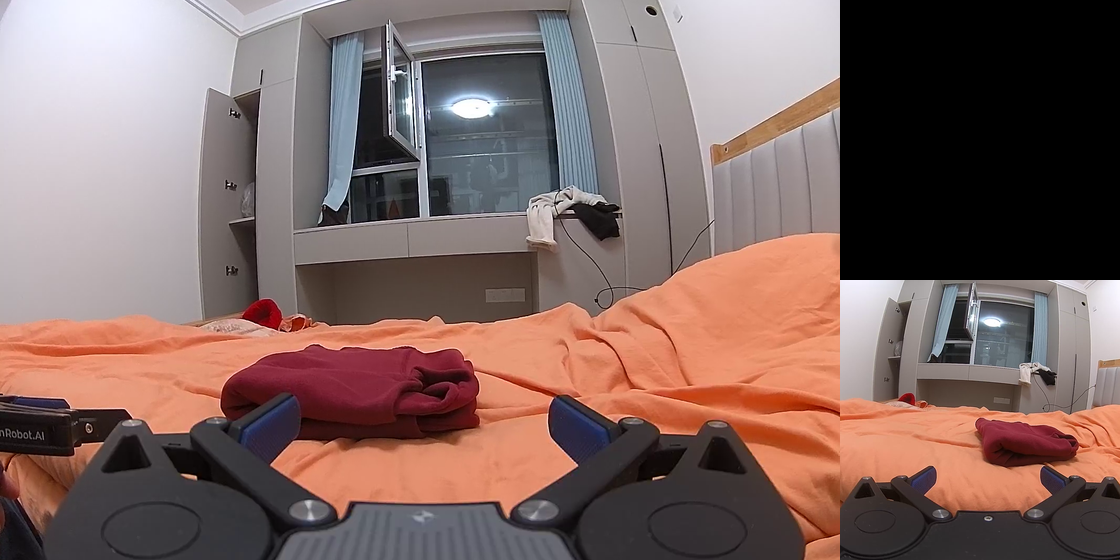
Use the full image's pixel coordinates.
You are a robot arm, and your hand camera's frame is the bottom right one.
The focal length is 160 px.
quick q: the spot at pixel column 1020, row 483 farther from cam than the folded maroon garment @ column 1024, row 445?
No.
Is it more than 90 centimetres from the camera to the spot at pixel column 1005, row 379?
Yes.
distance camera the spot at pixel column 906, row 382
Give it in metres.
About 1.940 metres.
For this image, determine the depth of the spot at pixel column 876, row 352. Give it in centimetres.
Looks like 165.1 centimetres.
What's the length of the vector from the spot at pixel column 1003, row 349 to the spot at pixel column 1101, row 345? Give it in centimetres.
Somewhere around 162.9 centimetres.
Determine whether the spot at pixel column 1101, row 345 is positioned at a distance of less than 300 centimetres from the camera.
Yes.
